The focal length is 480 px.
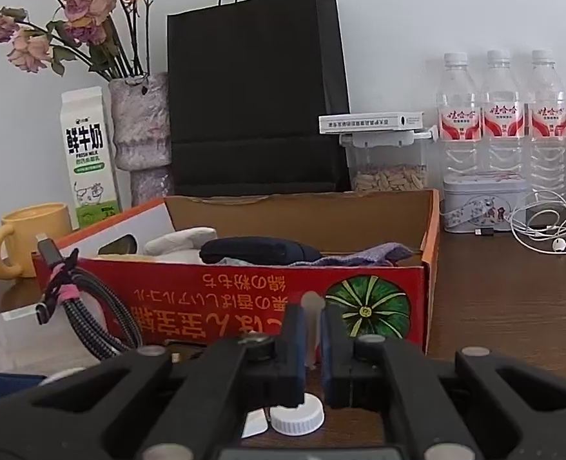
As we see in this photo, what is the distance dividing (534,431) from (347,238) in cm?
46.8

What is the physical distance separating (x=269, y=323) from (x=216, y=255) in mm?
83

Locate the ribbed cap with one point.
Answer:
(299, 417)

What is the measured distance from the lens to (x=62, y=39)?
721 mm

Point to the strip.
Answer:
(308,305)

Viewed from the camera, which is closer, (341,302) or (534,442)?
(534,442)

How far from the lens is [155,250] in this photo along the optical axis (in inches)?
17.64

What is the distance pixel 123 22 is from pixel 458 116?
0.583 m

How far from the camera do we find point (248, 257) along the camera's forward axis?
371 millimetres

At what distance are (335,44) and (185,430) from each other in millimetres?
653

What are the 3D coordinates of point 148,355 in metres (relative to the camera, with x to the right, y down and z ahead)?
(-0.027, 0.025, 0.090)

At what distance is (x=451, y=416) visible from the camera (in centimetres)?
6.6

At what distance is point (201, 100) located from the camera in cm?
68.1

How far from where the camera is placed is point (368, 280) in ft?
0.939

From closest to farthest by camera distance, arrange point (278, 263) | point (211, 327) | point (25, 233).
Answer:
point (211, 327) < point (278, 263) < point (25, 233)

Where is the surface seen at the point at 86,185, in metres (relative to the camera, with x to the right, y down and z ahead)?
(-0.317, -0.068, 0.723)

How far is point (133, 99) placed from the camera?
27.69 inches

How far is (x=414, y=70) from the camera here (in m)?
0.660

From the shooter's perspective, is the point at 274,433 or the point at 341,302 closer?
the point at 274,433
